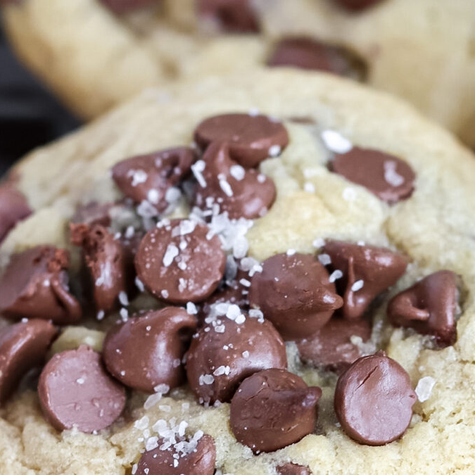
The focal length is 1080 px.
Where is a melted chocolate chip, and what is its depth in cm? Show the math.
Pixel: (317, 58)
Opposite edges: (274, 49), (366, 67)
Size in the image = sqrt((366 - 274)^2 + (67 - 49)^2) = 94 px
True size: about 1.2 cm
Depth = focal length * true size / size in the image = 1080 * 1.2 / 94 = 13.8 cm
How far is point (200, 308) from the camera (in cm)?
10.1
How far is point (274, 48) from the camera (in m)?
0.134
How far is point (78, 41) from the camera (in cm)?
13.9
